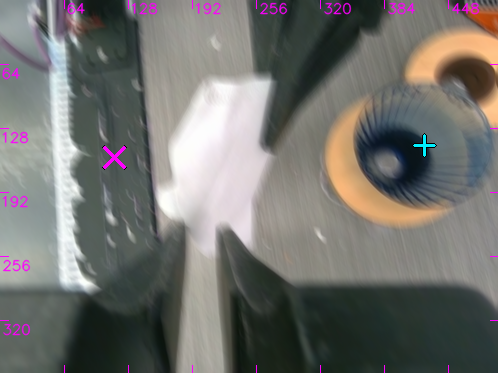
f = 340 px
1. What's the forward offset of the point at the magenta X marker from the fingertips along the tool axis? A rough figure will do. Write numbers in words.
twenty-four centimetres
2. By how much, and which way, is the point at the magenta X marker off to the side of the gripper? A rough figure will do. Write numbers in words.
left twelve centimetres
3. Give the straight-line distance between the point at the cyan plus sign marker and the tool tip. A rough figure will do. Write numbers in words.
twenty-five centimetres
